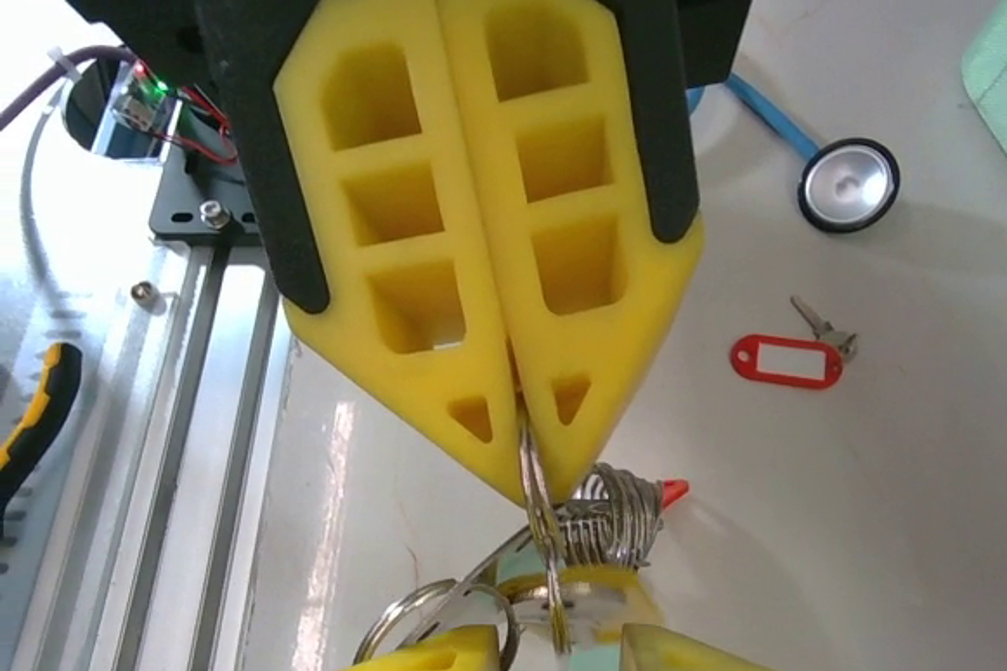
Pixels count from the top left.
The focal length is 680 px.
The estimate for the length of the red tag located at (794, 363) is 50mm.
The depth of the blue stethoscope is 327mm.
